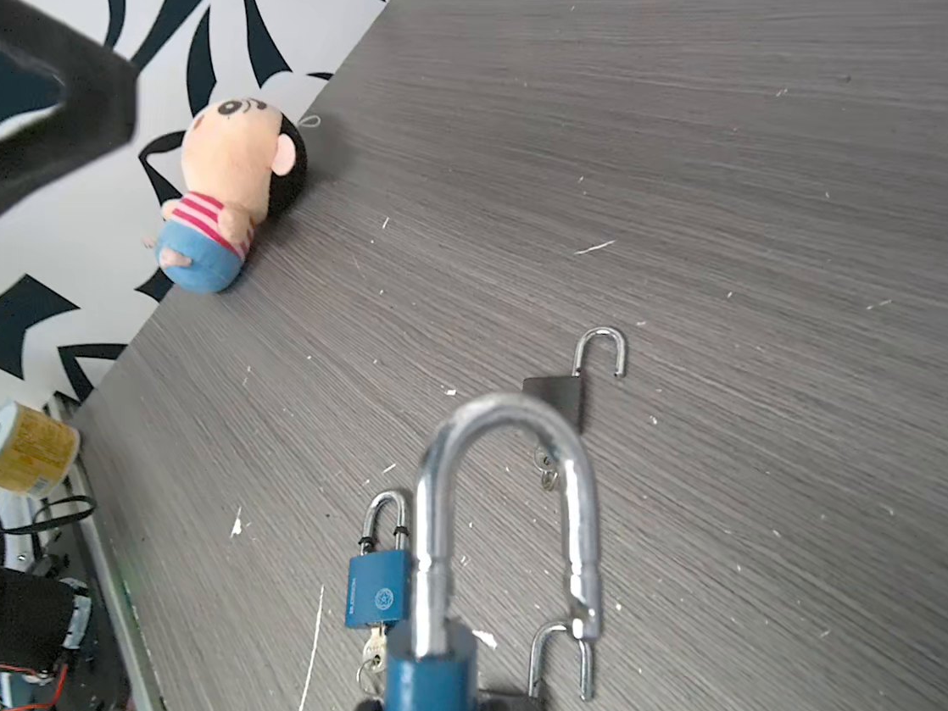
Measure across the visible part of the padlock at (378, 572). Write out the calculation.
Real size: about 7.4 cm
Opposite edges: (375, 628), (384, 492)
Size in pixels = sqrt((384 - 375)^2 + (628 - 492)^2) = 136 px
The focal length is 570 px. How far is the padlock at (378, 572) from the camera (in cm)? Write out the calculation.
Depth = focal length * real size / size in pixels = 570 * 7.4 / 136 = 31.0 cm
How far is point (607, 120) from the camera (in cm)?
37.7
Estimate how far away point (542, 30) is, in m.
0.46
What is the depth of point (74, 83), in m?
0.12
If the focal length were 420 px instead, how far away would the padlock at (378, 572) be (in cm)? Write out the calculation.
Depth = focal length * real size / size in pixels = 420 * 7.4 / 136 = 22.9 cm
